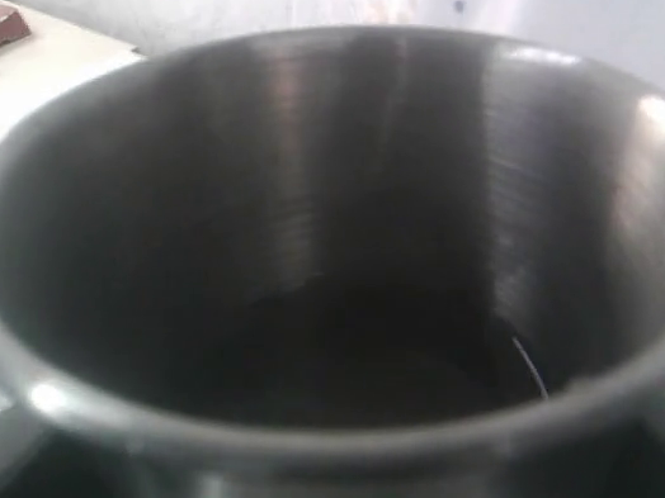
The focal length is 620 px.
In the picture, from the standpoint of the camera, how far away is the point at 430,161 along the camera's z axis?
132mm

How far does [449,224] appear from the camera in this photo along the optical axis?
0.137 metres

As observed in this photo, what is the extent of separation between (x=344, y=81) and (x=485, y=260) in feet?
0.161

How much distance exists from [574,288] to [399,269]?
4.1 centimetres

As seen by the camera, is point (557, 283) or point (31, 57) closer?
point (557, 283)

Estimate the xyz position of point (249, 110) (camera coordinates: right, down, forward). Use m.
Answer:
(-0.017, -0.028, 0.127)

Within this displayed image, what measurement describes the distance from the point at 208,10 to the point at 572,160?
0.822 metres

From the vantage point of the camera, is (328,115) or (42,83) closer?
(328,115)

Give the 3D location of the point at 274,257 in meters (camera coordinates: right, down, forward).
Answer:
(-0.013, 0.002, 0.143)

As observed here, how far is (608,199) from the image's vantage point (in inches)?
4.16

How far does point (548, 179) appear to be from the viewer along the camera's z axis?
11.7 cm

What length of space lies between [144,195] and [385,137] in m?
0.051

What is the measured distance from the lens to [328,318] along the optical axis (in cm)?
15.0

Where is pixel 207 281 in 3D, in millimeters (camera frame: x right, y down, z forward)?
(-27, 7, 137)

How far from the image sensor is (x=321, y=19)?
673 mm

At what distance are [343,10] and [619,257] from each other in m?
0.589

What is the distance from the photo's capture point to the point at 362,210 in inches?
5.57

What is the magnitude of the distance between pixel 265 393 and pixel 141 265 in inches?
1.70

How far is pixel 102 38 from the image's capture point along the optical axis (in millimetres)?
1097

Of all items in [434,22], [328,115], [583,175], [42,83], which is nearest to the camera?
[583,175]

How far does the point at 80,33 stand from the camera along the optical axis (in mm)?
1150

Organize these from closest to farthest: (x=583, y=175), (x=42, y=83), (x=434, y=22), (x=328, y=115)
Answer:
1. (x=583, y=175)
2. (x=328, y=115)
3. (x=434, y=22)
4. (x=42, y=83)

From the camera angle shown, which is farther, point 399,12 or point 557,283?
point 399,12
